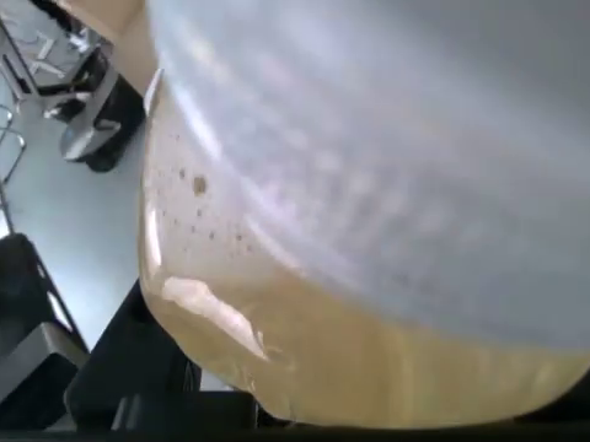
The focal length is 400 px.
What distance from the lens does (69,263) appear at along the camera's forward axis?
6.407ft

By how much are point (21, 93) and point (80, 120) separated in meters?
0.246

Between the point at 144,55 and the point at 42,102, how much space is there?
1.359m

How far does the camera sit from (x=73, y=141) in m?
1.765

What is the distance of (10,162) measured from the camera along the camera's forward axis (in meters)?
2.654

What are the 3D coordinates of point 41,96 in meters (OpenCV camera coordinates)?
(-1.121, -0.553, 1.718)

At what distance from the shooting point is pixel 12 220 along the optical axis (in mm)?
2441

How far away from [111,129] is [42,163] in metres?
0.990

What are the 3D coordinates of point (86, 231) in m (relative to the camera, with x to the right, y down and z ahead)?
(-1.036, 0.051, 1.955)

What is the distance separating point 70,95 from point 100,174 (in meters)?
0.425

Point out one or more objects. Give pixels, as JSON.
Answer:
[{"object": "bottle", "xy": [357, 246]}]

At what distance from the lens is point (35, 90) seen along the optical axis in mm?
1682

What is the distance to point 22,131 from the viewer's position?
2758 millimetres

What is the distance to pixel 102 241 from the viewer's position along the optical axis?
186.1 centimetres

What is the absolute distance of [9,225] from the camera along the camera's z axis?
2.427 metres
